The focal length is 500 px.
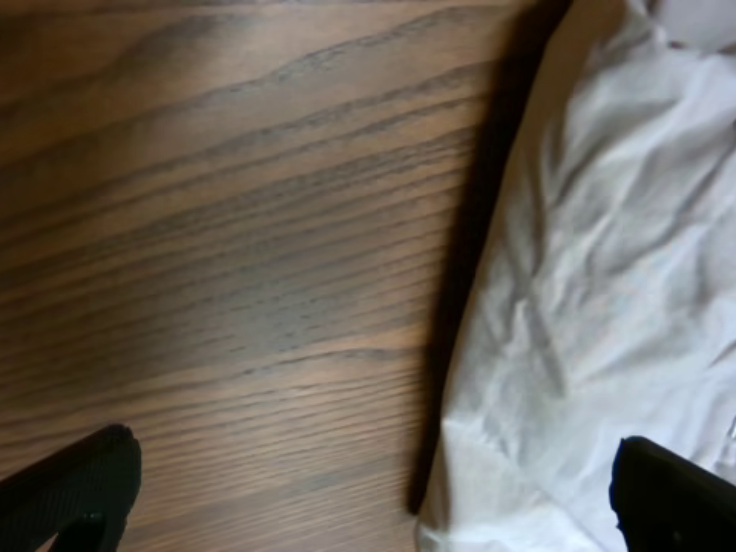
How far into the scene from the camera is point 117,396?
186 millimetres

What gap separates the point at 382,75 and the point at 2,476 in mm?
200

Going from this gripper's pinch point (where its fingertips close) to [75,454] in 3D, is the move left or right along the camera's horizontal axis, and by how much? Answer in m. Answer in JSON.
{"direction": "left", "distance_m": 0.047}

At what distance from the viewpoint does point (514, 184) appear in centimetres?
18.3

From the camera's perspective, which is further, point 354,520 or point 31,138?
point 354,520

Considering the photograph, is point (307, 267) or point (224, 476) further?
point (224, 476)

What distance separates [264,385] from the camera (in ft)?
0.667

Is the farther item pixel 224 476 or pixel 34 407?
pixel 224 476

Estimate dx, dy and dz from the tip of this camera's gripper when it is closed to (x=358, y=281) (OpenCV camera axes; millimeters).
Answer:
(-5, -32, 101)

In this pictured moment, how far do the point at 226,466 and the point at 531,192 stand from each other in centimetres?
16.9

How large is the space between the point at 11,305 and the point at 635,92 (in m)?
0.222

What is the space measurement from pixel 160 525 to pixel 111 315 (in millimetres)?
106

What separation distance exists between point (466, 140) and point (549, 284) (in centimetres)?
6.4

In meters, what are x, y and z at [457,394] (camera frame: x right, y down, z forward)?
(0.038, 0.050, 0.210)

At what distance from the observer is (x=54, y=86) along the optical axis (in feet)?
0.461

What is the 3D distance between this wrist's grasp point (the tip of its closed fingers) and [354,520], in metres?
0.185

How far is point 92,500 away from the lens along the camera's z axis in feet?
0.267

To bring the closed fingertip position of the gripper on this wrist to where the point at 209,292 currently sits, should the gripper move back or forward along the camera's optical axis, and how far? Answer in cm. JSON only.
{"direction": "forward", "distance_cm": 8.5}

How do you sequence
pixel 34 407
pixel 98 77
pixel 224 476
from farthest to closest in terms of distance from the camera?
pixel 224 476, pixel 34 407, pixel 98 77

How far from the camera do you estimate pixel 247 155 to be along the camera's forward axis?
16.4cm

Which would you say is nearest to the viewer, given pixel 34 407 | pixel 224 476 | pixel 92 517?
pixel 92 517

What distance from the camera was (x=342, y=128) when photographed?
169mm

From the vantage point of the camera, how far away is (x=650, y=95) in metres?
0.174

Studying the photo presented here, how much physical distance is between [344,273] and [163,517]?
0.442 feet

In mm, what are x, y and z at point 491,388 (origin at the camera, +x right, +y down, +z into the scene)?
(53, 48, 210)

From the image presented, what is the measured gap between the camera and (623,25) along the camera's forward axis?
6.43 inches

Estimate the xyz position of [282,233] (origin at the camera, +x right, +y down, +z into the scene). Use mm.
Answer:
(-30, -15, 179)
